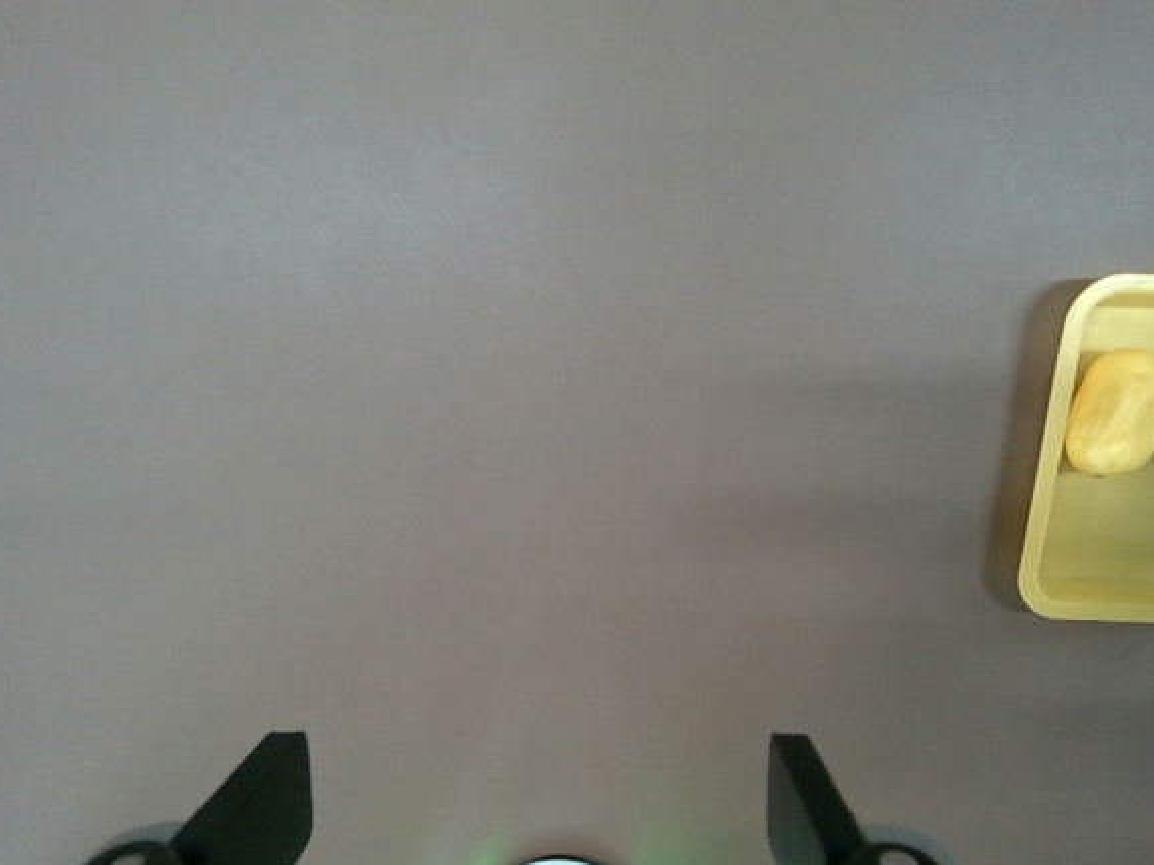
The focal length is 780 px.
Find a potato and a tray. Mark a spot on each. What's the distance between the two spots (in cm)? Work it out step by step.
Potato: at (1120, 411), depth ≈ 52.7 cm
Tray: at (1106, 582), depth ≈ 60.2 cm
Offset across the image ≈ 13.2 cm
Depth offset = 60.2 − 52.7 = 7.5 cm
Straight-line distance = √(offset across the image² + depth offset²) = √(13.2² + 7.5²) = 15.2 cm
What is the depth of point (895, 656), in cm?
62.2
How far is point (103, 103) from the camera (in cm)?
55.1
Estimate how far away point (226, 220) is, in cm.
56.6
